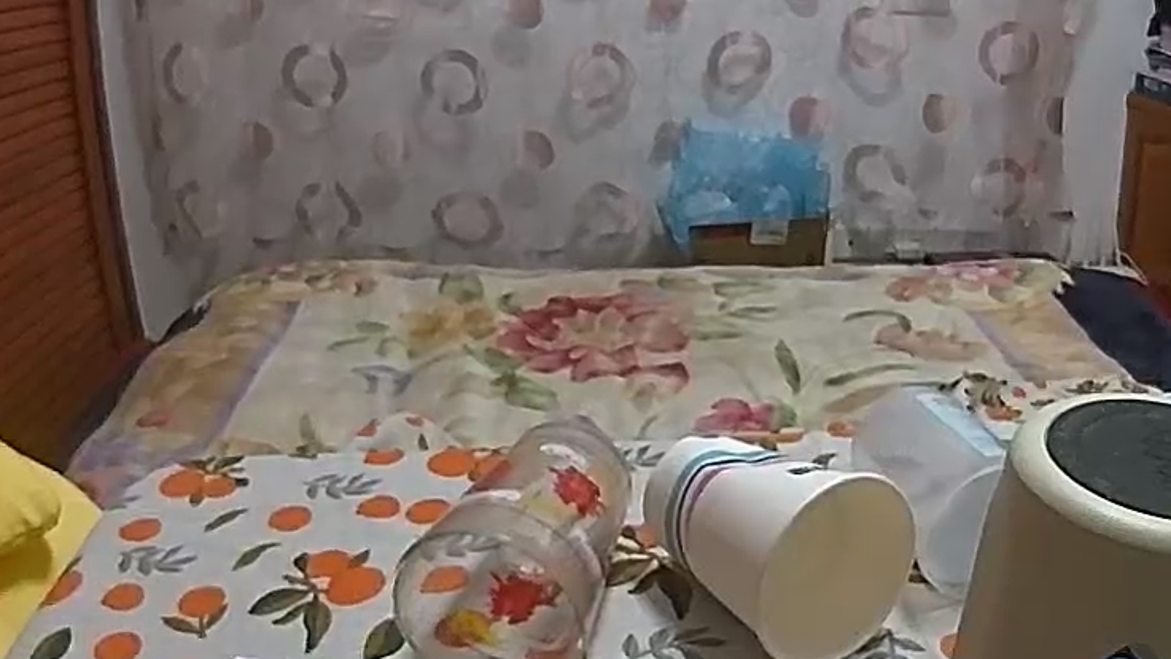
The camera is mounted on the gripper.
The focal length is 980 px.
(1) Given a 0.11 metres finger opening, is the white paper cup too wide?
Solution: No
(2) Would the white paper cup need to be nudged right or left to be horizontally centred in the image?
Solution: Left
